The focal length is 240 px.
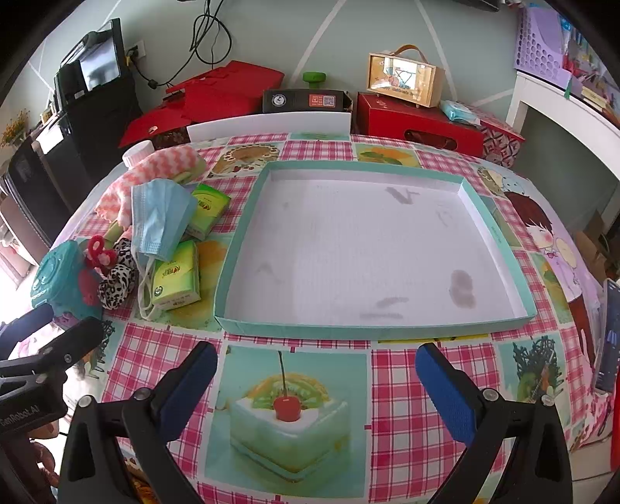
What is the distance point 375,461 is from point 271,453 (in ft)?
0.238

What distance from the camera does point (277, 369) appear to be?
171 millimetres

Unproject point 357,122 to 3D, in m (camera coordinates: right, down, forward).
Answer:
(0.121, -0.419, 0.558)

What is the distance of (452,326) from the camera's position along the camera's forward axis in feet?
0.526

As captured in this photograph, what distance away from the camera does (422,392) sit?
0.502 ft

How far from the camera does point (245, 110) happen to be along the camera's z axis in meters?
0.439

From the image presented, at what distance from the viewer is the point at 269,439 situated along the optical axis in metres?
0.137

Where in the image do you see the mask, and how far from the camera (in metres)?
(157, 217), 0.186 metres

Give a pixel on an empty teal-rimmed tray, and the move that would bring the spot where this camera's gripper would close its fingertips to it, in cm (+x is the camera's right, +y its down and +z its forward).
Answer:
(372,330), offset (4.1, 0.4, 3.5)

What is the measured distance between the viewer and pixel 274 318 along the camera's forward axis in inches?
7.63

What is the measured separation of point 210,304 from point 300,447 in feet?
0.480

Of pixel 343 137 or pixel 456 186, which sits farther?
pixel 343 137

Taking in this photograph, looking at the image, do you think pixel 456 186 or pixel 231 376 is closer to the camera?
pixel 231 376

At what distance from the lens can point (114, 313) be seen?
0.200 meters

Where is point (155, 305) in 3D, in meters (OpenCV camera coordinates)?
(-0.149, 0.030, 0.187)

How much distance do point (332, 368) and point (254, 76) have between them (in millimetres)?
722

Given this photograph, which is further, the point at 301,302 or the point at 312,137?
the point at 312,137

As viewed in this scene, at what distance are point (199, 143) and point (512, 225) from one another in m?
0.622

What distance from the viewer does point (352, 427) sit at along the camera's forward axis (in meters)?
0.142
